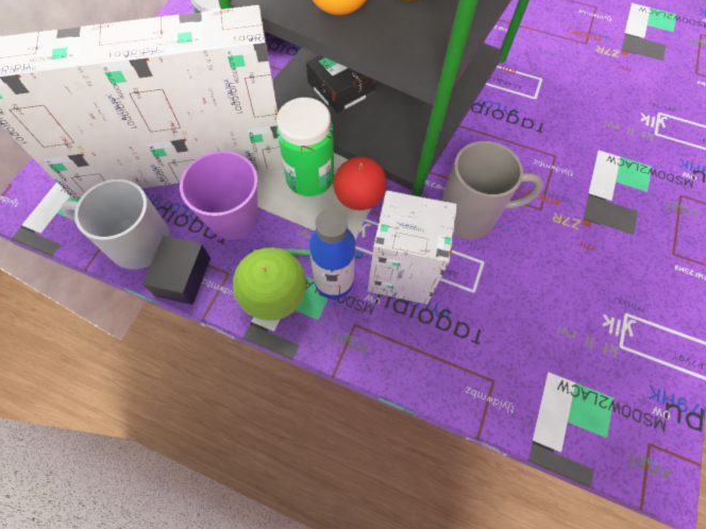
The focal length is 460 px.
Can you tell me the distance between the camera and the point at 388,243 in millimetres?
440

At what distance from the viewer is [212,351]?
133.4cm

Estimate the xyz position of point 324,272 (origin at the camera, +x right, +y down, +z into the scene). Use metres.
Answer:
(-0.029, 0.008, 0.474)

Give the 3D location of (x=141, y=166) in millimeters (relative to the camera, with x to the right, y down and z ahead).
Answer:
(-260, -121, 560)

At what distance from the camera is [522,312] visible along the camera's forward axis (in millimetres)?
544

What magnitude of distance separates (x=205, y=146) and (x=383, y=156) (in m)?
0.23

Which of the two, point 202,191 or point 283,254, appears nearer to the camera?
point 283,254

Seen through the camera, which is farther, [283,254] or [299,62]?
[299,62]

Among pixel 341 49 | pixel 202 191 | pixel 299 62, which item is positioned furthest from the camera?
pixel 299 62

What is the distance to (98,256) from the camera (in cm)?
56.0

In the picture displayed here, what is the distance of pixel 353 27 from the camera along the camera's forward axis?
48.5 cm

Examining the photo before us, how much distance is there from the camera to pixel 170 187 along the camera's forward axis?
60.3cm

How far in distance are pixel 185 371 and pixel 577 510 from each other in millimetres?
1092

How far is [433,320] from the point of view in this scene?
1.763ft

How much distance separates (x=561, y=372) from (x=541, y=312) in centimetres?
6.9

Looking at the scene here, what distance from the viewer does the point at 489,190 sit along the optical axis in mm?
586

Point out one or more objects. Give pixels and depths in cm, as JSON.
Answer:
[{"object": "box", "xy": [338, 83], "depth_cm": 61.0}, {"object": "bottle", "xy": [333, 254], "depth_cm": 44.4}, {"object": "cup", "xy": [222, 192], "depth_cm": 57.7}, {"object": "mug", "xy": [487, 177], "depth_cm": 57.1}]

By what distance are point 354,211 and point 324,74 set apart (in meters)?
0.19
